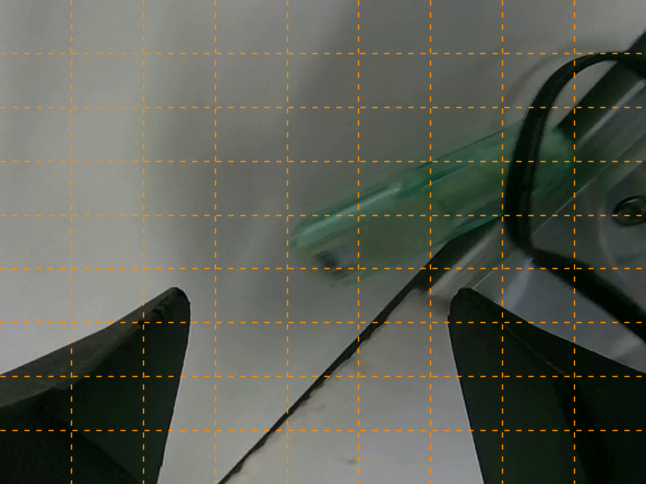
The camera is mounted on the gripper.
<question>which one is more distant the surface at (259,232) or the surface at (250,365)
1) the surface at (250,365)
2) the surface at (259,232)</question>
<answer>1</answer>
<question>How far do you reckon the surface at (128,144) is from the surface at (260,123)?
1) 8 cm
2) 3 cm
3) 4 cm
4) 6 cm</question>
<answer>3</answer>
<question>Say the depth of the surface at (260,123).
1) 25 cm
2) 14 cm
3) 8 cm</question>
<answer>2</answer>
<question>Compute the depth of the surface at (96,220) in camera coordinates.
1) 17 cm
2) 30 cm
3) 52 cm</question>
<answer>1</answer>
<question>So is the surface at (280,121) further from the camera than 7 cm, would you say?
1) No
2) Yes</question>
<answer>2</answer>
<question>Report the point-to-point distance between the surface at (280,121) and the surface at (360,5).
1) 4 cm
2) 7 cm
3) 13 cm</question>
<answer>1</answer>
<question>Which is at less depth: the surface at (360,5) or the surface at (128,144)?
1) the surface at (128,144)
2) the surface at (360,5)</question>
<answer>2</answer>
